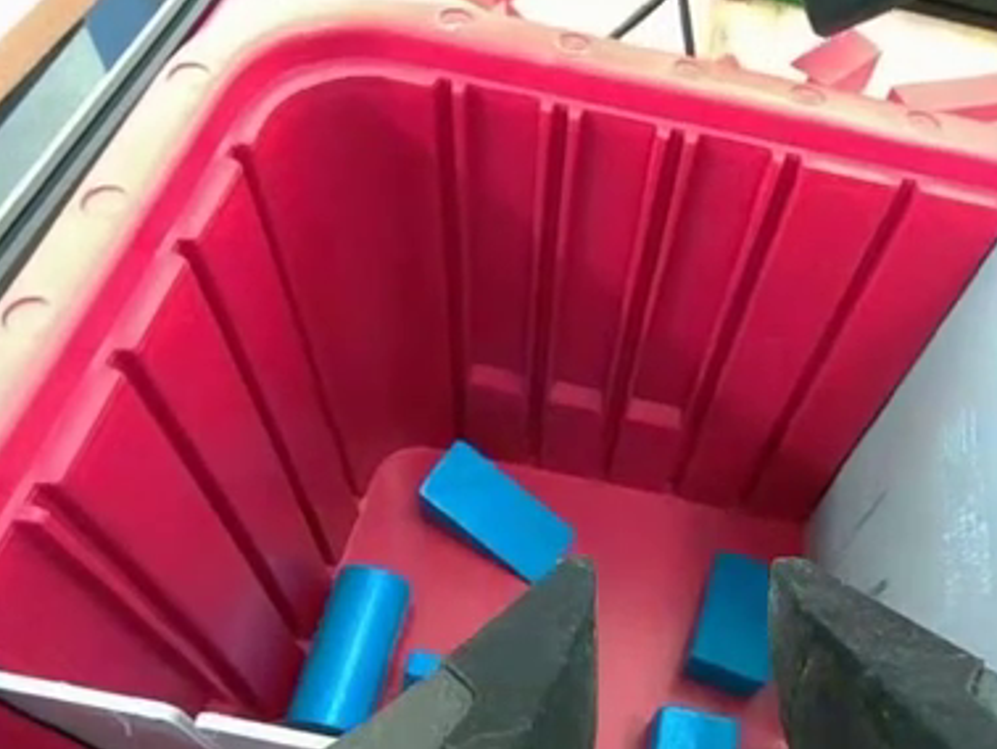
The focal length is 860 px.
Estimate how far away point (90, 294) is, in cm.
17.4
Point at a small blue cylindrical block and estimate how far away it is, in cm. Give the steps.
Position in the image: (362, 623)
Endpoints: (317, 638), (389, 664)
Apparent span = √((389 - 317)² + (664 - 638)²) = 77 px
True span ≈ 2.7 cm
Distance = focal length · true span / apparent span = 860 · 2.7 / 77 = 30.2 cm
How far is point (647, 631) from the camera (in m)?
0.35
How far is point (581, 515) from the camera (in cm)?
37.4
